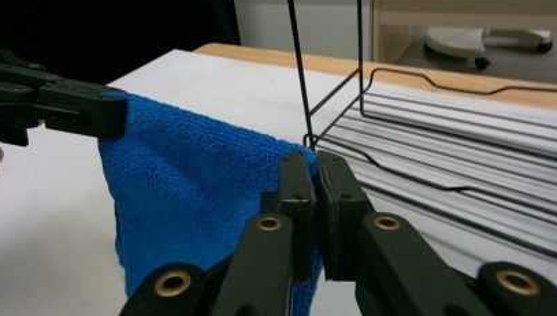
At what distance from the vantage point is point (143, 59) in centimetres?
153.6

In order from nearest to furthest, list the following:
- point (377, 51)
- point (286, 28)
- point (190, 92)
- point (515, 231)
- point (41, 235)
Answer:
point (515, 231) → point (41, 235) → point (190, 92) → point (377, 51) → point (286, 28)

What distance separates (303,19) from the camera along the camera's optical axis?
5.295 ft

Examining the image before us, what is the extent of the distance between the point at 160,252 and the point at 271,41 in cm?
184.4

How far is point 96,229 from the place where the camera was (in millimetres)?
296

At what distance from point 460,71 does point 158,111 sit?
5.885ft

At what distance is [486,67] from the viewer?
1531mm

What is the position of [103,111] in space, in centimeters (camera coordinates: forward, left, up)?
(15.9, 9.4, 2.5)

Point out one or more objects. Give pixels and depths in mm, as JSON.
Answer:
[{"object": "cloth", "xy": [192, 190], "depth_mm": 155}]

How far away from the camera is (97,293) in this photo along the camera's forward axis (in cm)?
24.1

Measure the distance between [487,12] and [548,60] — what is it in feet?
2.111

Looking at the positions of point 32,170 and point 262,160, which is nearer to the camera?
point 262,160

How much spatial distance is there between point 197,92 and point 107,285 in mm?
327

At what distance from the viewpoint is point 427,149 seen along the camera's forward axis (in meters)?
0.297

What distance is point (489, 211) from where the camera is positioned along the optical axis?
233mm

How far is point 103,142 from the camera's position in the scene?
17.4 centimetres

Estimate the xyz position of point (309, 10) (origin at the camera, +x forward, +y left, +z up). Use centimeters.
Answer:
(155.0, -16.6, 77.8)

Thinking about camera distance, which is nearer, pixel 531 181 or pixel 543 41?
pixel 531 181
